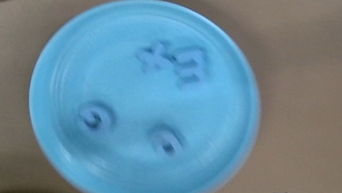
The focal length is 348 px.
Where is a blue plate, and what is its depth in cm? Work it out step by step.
Position in the image: (218, 110)
Edge pixels: (29, 104), (259, 104)
Span in pixels = 259 - 29 = 230 px
True span ≈ 19.9 cm
Depth = focal length × true span / span in pixels = 348 × 19.9 / 230 = 30.1 cm
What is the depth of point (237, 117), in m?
0.32
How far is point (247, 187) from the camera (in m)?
0.36
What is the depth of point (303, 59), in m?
0.32
